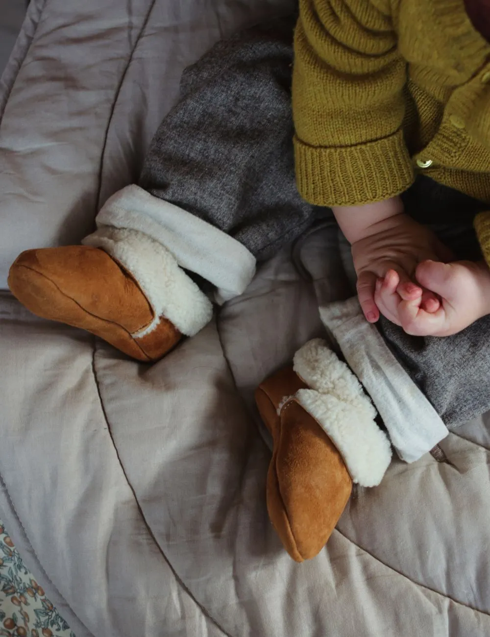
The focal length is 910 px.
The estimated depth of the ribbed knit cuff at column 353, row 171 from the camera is 53.2 centimetres.
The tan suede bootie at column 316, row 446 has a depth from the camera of 51.0 centimetres.
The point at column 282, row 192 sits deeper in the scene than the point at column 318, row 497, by 9.6 centimetres.
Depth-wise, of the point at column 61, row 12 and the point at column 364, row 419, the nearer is the point at column 364, row 419.
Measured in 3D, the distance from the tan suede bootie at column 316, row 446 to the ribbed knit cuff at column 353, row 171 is 16.1 centimetres.
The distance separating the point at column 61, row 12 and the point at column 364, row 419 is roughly 37.5 centimetres.
